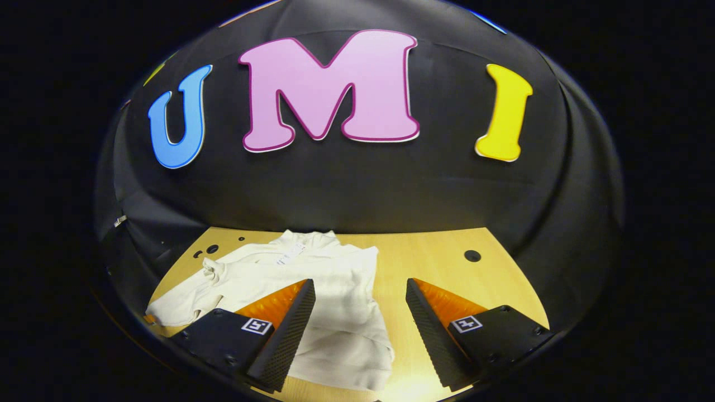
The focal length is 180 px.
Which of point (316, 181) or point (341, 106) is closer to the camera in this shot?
point (341, 106)

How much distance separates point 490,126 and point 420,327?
45.5cm

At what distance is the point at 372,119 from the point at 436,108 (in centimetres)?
13.6

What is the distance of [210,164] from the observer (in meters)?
0.344

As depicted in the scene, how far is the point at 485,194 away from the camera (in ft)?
1.394

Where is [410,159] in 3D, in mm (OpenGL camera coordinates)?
(112, 114, -364)

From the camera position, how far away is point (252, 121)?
280 mm

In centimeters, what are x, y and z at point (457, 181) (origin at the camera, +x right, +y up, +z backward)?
(25.0, 7.0, -40.1)

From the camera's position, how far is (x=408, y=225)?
51.7 centimetres

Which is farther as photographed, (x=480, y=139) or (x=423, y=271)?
(x=423, y=271)

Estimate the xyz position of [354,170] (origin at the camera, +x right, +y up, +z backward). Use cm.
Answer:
(-0.9, 8.7, -38.3)

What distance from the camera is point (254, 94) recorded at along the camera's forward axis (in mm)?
242

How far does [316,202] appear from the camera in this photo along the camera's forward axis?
45.4 cm

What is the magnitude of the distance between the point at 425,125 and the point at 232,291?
0.629m

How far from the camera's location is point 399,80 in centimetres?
24.9

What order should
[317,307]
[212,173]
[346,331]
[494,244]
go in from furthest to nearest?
[494,244], [212,173], [317,307], [346,331]

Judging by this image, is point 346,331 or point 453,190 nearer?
point 346,331

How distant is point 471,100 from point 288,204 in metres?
0.541

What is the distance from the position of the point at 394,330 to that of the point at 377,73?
0.553 m

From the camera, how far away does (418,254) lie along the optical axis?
463 mm

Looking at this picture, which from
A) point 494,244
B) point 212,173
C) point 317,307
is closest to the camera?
point 317,307

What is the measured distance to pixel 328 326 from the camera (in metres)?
0.269

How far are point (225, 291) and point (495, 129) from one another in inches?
31.93
